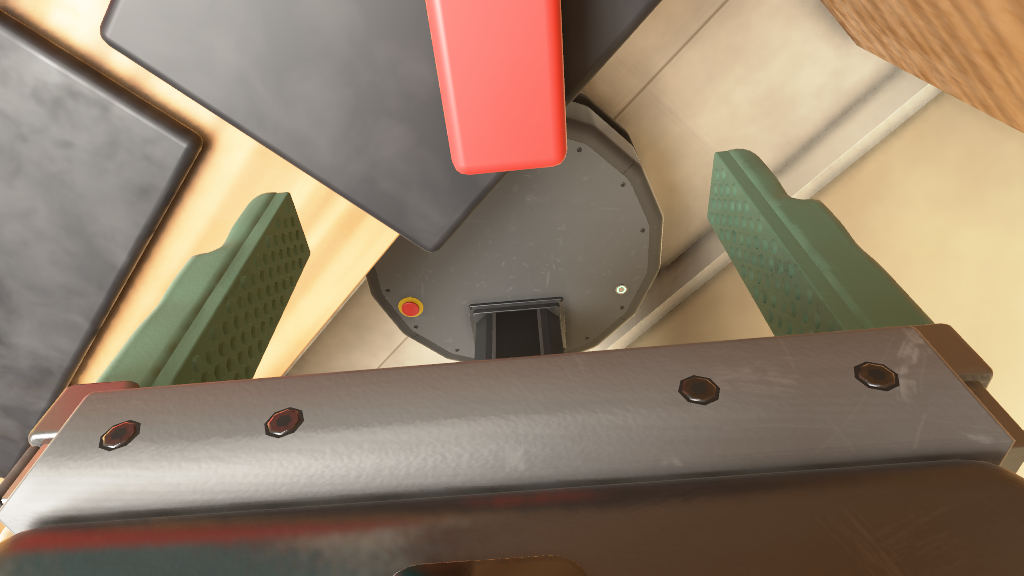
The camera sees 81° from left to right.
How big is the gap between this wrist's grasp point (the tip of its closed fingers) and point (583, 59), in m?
0.194

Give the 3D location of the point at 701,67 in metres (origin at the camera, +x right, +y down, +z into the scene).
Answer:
(0.360, -0.419, 1.136)

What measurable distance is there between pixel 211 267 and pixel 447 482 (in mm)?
90

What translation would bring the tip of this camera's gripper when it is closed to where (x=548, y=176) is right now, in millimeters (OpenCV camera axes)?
(63, -162, 826)

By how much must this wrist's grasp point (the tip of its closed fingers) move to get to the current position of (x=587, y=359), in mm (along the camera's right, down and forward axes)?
(12, 32, -85)

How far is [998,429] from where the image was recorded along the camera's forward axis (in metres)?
0.063

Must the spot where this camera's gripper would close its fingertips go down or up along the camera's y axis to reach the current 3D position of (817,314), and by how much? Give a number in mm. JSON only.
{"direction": "down", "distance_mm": 27}

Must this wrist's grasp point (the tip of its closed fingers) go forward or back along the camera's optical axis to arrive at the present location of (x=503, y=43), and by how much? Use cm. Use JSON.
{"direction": "forward", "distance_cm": 10.8}

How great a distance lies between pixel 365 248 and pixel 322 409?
1.388 ft

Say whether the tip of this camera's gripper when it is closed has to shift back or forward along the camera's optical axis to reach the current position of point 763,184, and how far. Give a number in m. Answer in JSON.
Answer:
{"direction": "back", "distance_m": 0.026}

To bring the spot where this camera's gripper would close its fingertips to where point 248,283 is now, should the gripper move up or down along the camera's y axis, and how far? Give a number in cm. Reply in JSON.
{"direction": "down", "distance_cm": 2.2}

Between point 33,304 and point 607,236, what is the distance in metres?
0.806

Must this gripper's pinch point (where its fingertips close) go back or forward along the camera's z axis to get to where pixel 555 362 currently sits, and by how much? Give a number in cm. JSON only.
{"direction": "back", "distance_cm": 8.5}

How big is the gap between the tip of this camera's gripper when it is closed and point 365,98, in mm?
206

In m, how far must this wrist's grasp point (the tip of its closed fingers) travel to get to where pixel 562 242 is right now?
0.908

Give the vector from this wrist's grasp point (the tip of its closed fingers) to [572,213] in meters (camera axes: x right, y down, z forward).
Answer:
(0.107, -0.106, 0.868)

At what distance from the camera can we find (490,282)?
111.2cm

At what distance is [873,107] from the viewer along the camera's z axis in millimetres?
1140

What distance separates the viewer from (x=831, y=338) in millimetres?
76

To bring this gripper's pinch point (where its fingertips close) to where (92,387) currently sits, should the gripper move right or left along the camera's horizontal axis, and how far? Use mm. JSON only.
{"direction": "left", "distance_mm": 65}
